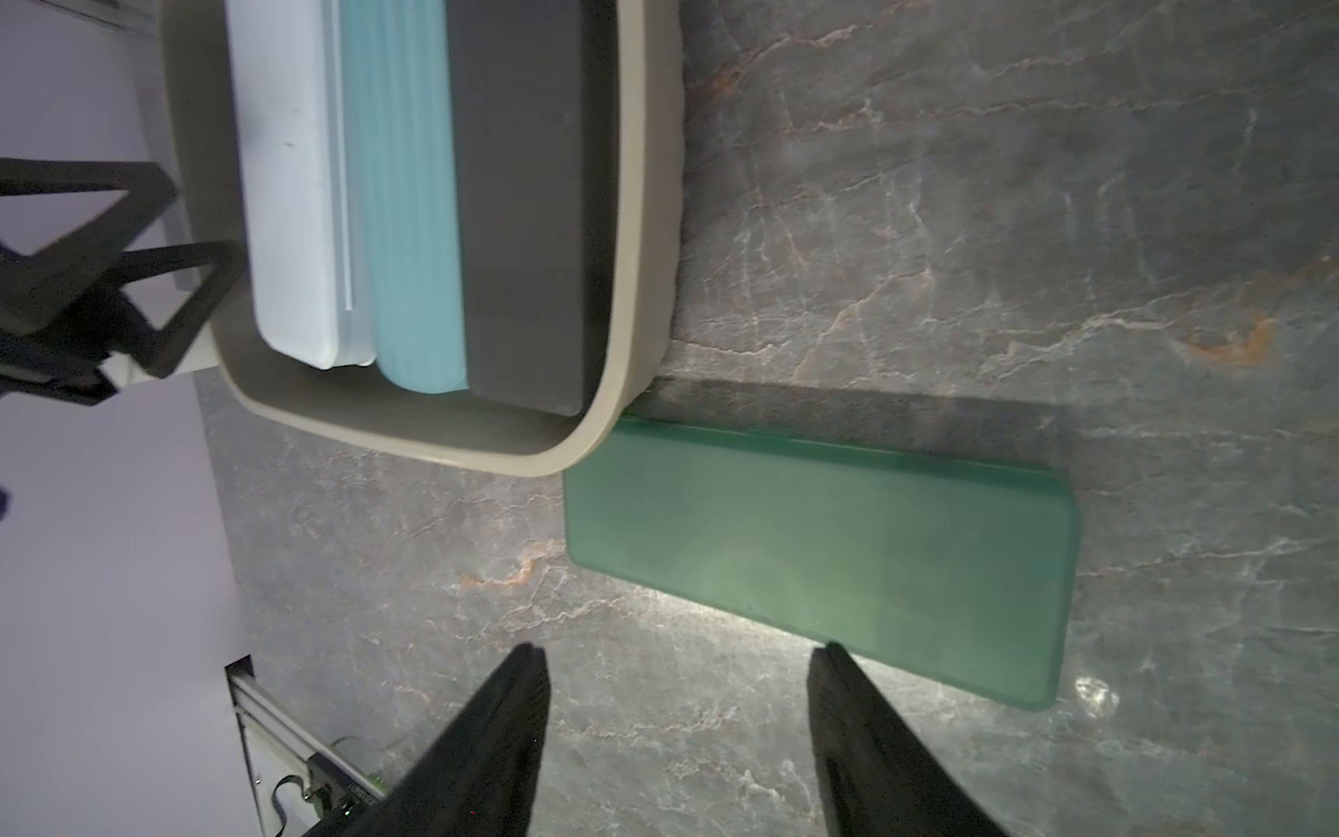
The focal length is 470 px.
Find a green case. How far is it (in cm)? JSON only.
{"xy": [909, 556], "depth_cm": 15.3}
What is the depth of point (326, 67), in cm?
20.1
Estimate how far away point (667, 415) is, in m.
0.22
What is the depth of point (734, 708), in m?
0.23
